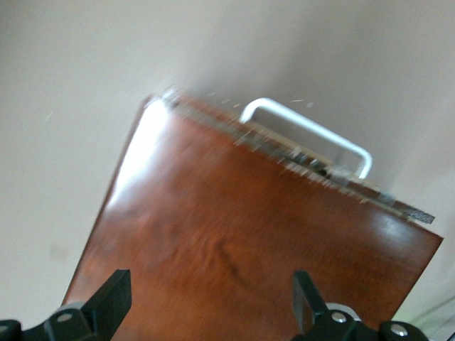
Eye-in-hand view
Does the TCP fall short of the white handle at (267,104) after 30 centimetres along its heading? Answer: No.
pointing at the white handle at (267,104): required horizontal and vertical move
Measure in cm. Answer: 5.3 centimetres right, 12.6 centimetres up.
